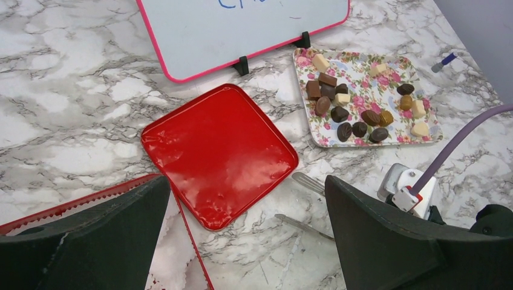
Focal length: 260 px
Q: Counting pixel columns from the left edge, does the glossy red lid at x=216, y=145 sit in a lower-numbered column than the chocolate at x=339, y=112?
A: yes
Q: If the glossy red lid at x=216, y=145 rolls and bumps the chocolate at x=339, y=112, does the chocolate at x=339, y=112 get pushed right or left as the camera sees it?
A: right
